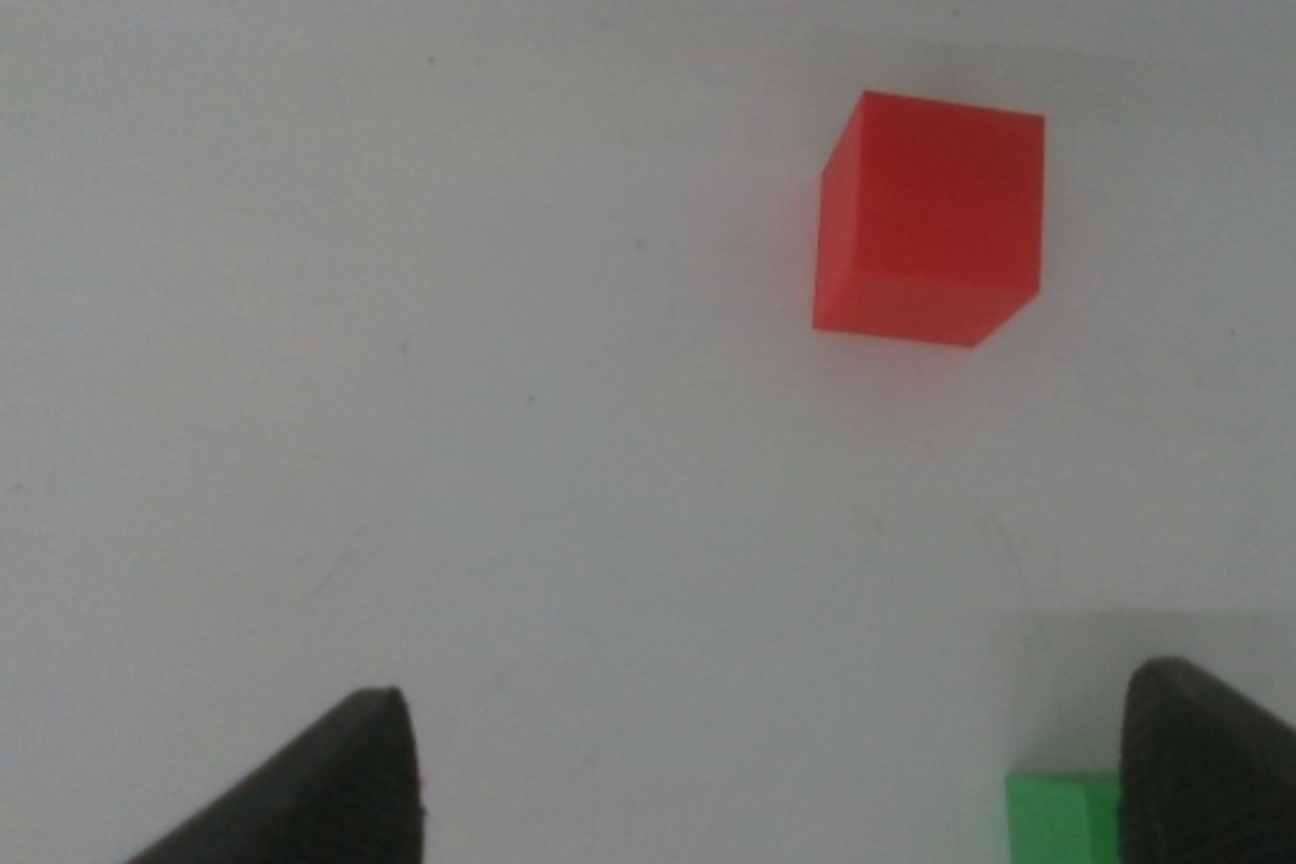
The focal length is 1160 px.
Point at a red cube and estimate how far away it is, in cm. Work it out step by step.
Position in the image: (929, 227)
Edges: (918, 337), (946, 103)
Span in the image = √((946 - 918)² + (337 - 103)²) = 236 px
True span ≈ 6.7 cm
Distance from the camera = focal length × true span / span in the image = 1160 × 6.7 / 236 = 32.9 cm
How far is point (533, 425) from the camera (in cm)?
32.9
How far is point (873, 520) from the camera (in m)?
0.34
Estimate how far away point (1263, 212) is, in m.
0.38
